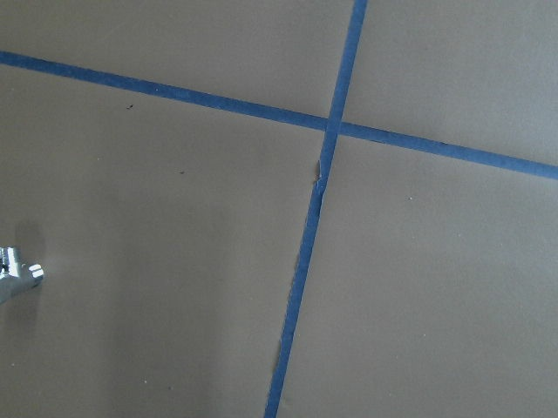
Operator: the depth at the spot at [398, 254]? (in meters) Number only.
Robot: 0.323
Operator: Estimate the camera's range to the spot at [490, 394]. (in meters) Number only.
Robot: 0.331
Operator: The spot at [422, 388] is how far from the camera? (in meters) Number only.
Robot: 0.330
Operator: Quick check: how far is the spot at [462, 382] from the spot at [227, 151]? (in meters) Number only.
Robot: 0.268
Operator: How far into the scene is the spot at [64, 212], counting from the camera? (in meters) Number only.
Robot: 0.320
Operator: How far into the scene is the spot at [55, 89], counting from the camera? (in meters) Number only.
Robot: 0.314
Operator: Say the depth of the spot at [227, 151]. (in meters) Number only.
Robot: 0.317
